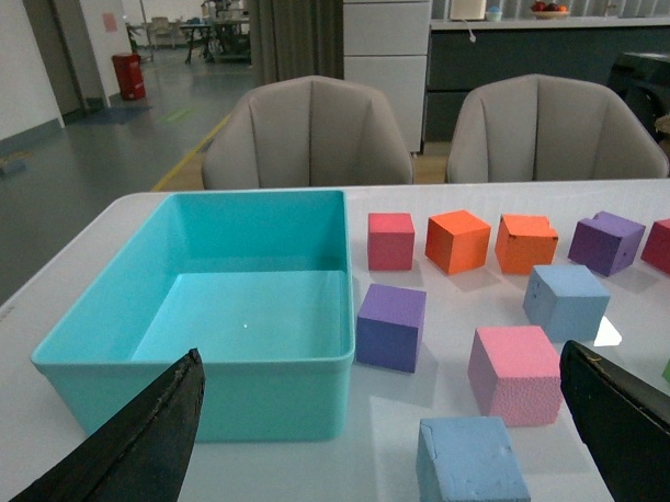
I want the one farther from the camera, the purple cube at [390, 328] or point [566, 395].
The purple cube at [390, 328].
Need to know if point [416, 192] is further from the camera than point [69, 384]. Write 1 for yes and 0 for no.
1
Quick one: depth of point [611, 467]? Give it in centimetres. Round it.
Around 8 centimetres.
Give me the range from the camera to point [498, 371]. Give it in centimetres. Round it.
Around 35 centimetres.
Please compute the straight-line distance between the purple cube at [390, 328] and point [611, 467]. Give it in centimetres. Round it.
Around 32 centimetres.
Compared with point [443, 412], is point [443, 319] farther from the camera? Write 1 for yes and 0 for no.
1
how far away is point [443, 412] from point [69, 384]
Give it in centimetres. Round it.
Around 31 centimetres.
